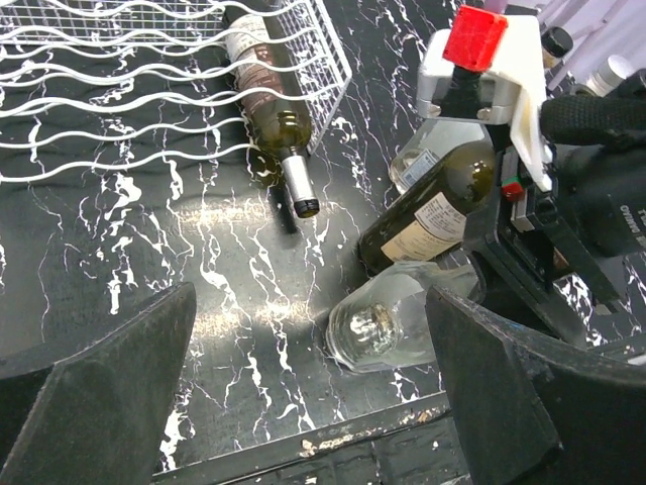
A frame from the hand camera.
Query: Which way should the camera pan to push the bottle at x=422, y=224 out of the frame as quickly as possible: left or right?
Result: left
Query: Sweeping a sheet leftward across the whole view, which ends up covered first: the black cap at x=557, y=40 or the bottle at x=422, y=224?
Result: the black cap
